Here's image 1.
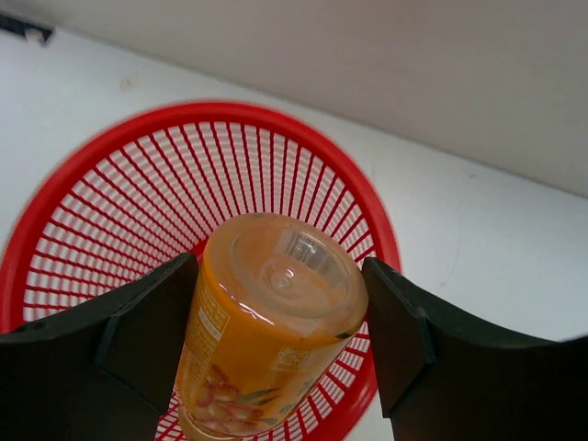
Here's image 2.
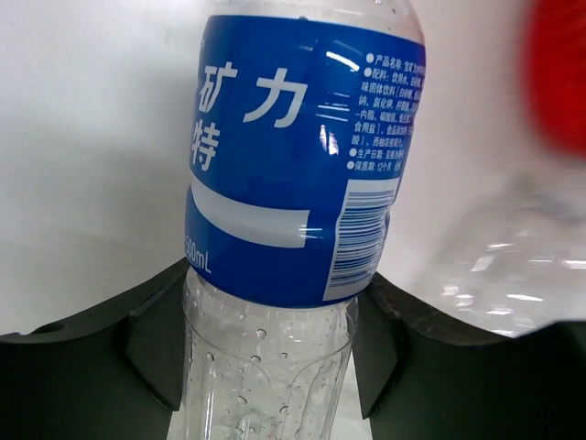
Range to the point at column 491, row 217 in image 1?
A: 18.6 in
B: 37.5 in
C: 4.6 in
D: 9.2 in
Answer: A: 18.6 in
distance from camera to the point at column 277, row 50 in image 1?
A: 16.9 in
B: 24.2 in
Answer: A: 16.9 in
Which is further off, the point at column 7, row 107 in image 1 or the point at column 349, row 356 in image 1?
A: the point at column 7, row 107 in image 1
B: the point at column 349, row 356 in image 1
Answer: A: the point at column 7, row 107 in image 1
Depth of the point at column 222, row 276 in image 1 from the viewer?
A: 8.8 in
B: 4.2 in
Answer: B: 4.2 in
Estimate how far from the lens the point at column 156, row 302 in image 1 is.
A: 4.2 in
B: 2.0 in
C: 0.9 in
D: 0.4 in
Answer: A: 4.2 in
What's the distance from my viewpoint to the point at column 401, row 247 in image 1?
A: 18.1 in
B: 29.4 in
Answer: A: 18.1 in
